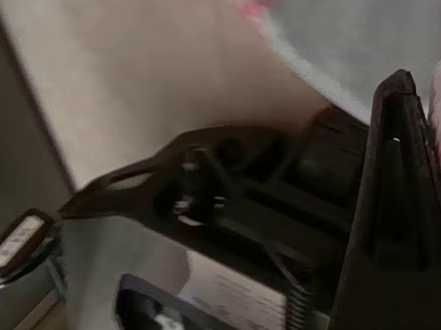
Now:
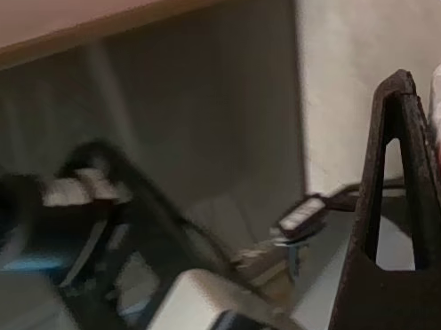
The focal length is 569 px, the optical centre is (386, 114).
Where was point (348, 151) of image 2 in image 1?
[106, 135]
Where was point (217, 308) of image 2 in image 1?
out of view
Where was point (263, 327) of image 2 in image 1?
out of view
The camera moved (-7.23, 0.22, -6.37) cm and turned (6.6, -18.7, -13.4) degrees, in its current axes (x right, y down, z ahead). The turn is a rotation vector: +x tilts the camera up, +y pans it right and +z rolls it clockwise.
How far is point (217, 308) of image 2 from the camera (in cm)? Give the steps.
Match in image 1: out of view, so can't triangulate
Depth ≈ 45.9 cm
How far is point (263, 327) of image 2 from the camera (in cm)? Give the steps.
Match in image 1: out of view, so can't triangulate
Depth ≈ 46.4 cm
